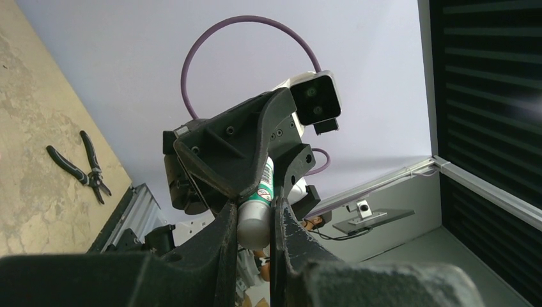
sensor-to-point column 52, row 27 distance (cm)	64
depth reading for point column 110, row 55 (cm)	68
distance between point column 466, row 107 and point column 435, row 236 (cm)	179
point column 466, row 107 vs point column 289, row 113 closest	point column 289, row 113
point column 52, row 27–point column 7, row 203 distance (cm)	46
